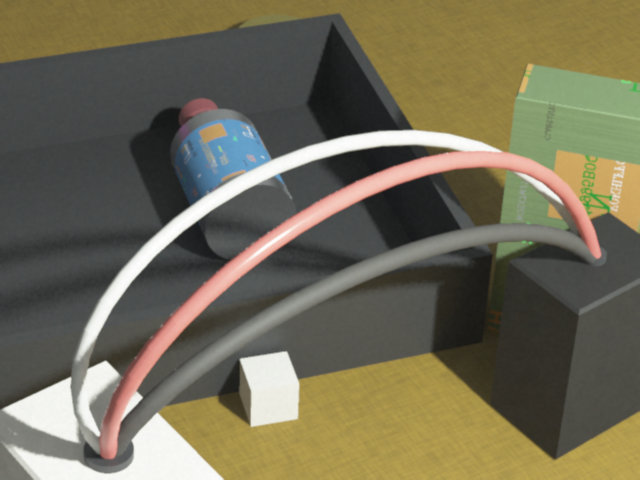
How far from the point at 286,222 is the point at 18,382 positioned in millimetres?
329

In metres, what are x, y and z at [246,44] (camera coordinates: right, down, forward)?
(-0.055, -0.145, 1.385)

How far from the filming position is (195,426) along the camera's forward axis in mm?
1163

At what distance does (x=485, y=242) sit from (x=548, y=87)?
159 mm

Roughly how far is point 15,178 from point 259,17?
26.6 centimetres

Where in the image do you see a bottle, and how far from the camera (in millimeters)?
[218, 160], 1272 millimeters

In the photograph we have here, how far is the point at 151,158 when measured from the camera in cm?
137.6

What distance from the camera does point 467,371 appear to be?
1211 millimetres

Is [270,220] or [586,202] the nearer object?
[586,202]

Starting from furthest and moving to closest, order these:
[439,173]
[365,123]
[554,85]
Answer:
[365,123] → [439,173] → [554,85]

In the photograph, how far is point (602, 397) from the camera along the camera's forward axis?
1144mm

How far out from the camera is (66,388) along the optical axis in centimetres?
95.7

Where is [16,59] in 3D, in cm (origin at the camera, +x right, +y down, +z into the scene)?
(-24.0, -14.3, 147.8)

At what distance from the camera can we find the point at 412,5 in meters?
1.56

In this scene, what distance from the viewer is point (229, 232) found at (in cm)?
126.6

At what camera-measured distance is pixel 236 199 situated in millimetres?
1250

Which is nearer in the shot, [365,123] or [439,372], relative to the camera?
[439,372]

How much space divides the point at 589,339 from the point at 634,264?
2.13 inches
